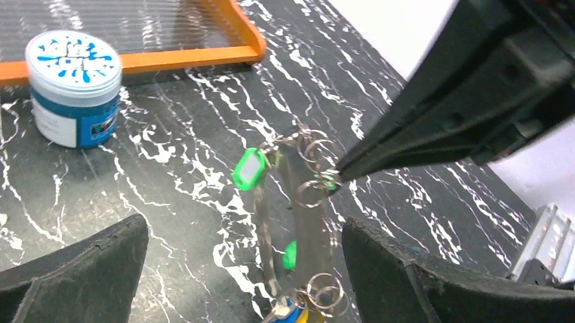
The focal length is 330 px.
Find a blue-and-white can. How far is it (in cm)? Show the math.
Position in the image: (74, 63)
Edges: (73, 32), (73, 147)
Span in the image = 147 − 32 = 115 px
Actual span ≈ 9.0 cm
Depth = focal length × actual span ÷ span in the image = 330 × 9.0 ÷ 115 = 25.8 cm
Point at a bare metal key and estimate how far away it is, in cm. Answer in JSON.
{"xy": [282, 309], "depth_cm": 22.5}
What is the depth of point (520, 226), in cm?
50.1
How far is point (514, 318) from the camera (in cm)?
5.3
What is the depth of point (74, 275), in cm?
8.7
